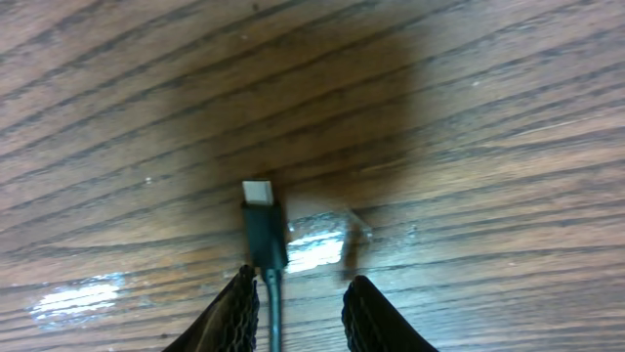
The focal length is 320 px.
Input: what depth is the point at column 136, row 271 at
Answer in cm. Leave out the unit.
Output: 10.8
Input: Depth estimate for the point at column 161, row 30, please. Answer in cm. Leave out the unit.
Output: 7.8
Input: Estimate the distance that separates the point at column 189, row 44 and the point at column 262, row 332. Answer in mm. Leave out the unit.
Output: 98
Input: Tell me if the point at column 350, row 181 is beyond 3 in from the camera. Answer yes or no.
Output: yes
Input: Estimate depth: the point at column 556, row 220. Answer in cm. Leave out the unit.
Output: 9.2
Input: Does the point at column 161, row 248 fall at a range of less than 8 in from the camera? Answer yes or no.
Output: yes
